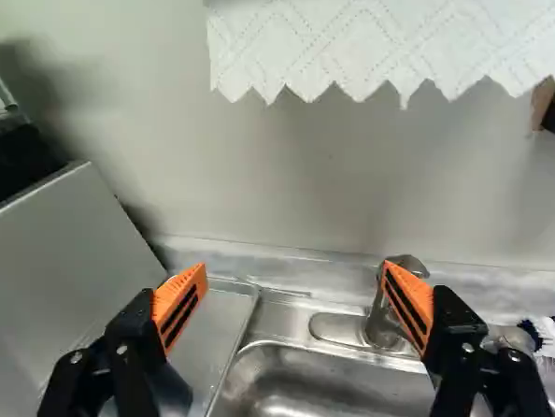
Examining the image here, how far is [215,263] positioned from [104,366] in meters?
0.437

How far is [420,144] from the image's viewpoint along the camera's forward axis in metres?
0.291

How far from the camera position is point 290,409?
472mm

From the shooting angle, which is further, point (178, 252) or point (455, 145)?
point (178, 252)

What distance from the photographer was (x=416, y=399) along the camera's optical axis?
38.1cm

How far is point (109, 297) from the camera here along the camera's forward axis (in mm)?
417

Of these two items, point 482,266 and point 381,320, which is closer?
point 381,320

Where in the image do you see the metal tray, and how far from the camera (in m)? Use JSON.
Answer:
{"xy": [229, 306], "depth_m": 0.482}

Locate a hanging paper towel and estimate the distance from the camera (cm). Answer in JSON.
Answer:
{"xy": [377, 38], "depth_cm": 10.2}

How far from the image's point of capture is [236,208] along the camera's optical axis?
0.454 m

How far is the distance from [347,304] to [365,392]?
173 mm

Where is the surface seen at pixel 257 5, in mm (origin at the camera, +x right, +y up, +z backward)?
(-10, 100, -113)

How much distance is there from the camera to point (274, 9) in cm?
11.2

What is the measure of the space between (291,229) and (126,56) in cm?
37.1

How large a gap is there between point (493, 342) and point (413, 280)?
1.224ft

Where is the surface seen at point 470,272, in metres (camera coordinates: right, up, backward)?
(0.341, -0.113, -0.366)

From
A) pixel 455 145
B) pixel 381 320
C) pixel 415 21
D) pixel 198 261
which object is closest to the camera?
pixel 415 21

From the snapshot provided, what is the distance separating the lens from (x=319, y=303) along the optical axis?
459 millimetres

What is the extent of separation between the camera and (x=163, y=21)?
0.976 feet
